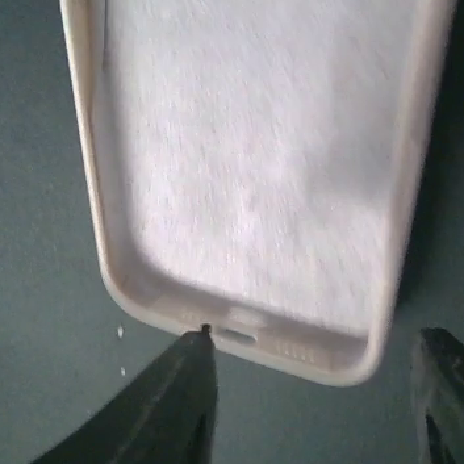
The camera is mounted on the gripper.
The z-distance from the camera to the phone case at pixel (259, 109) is 111 millimetres.
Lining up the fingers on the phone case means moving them 12 millimetres to the left and 36 millimetres up.
